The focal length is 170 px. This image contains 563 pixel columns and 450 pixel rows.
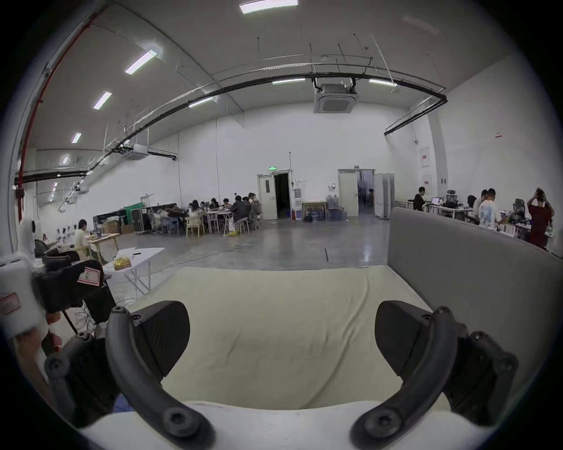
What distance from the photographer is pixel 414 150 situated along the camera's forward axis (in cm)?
576.9

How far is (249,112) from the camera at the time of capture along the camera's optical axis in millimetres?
6596

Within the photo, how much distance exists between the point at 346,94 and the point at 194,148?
293.91 inches

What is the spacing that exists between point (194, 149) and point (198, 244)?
5683 mm

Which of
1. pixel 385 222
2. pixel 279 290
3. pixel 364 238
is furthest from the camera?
pixel 385 222

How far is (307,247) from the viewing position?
352.8 centimetres

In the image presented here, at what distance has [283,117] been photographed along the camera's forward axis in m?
6.503

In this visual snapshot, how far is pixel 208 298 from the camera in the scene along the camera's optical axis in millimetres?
1005

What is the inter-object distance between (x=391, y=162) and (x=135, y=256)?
8.654 metres

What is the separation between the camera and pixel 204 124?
691.8 cm

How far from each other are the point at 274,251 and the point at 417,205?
158.47 inches

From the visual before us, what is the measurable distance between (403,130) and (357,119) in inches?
96.38

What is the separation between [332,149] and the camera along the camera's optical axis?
258.10 inches

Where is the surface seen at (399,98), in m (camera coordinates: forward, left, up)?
(4.692, -5.210, 5.592)

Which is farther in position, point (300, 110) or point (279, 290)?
point (300, 110)

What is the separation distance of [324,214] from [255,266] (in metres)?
4.591

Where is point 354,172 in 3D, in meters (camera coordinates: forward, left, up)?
(6.634, -3.170, 2.317)

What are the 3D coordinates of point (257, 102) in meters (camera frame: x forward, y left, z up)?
(5.928, 1.052, 5.357)

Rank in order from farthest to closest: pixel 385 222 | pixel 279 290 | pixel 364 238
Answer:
pixel 385 222, pixel 364 238, pixel 279 290

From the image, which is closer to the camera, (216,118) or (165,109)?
(165,109)

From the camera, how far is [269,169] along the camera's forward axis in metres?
7.099

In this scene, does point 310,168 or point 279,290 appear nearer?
point 279,290

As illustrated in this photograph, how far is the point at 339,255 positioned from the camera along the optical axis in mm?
2907
